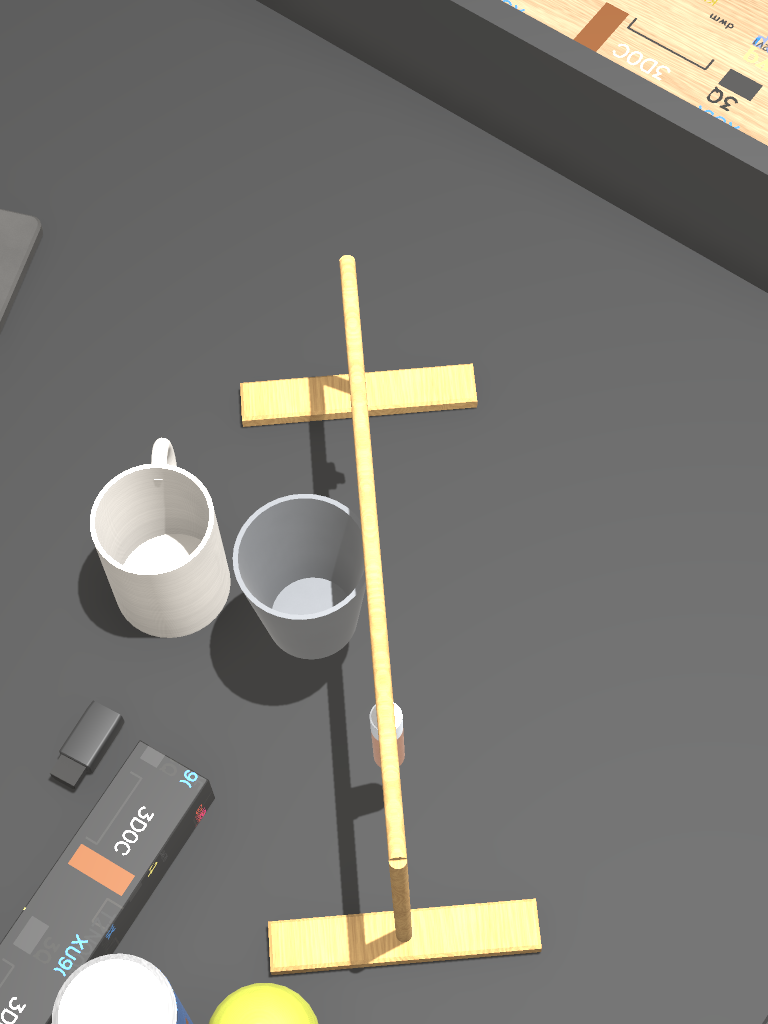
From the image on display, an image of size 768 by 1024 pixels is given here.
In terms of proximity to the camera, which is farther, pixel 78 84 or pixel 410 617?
pixel 78 84

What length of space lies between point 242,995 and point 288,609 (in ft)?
0.789

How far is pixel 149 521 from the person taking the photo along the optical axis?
121.6cm

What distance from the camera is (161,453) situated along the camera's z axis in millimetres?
1174

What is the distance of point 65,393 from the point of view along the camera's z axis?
1294 millimetres

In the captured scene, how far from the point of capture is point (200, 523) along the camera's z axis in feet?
3.967

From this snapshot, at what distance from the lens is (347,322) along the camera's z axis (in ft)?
3.650

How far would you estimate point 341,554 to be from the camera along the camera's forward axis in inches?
44.91

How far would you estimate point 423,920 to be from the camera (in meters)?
1.109

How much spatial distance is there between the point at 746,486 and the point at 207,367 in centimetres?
37.7

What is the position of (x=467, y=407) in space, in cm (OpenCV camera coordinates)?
(5.7, -7.1, 127.7)

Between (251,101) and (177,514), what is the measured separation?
36.6 centimetres

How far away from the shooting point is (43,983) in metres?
1.075

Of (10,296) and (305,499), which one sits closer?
(305,499)

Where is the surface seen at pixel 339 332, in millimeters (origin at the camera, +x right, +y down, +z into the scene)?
(-31, -126, 1310)

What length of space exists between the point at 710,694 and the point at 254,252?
1.489 ft

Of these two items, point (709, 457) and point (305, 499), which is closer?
point (305, 499)

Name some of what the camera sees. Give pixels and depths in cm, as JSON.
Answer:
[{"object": "cup", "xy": [303, 572], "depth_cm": 117.0}]
